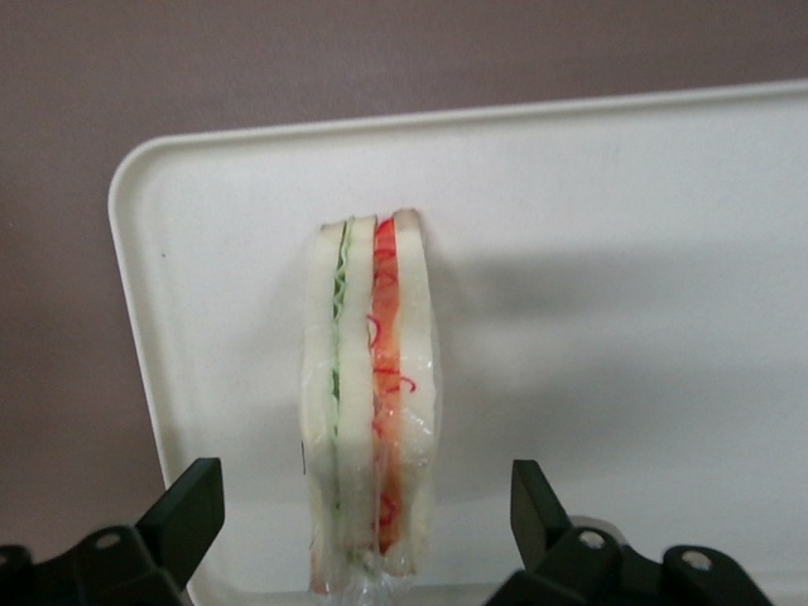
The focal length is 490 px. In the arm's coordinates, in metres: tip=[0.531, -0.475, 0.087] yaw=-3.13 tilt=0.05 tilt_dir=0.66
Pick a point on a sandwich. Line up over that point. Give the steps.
Sandwich: at (370, 404)
Where the gripper would land: (371, 466)
Error right in the image ≈ -0.001 m
Error up in the image ≈ 0.019 m
Image right, in the arm's axes = (cos(yaw), sin(yaw)) = (cos(-3.13), sin(-3.13)) = (-1.000, -0.012)
Image up, in the arm's axes = (-sin(yaw), cos(yaw)) = (0.012, -1.000)
Move = error right × image right + error up × image up = -0.001 × (-1.000, -0.012) + 0.019 × (0.012, -1.000) = (0.001, -0.019) m
Target = tip + move = (0.531, -0.475) + (0.001, -0.019) = (0.532, -0.494) m
Length of the move = √(0.001² + (-0.019)²) = 0.019 m
Lined up already (within 0.02 m)? 0.019 < 0.02, so yes
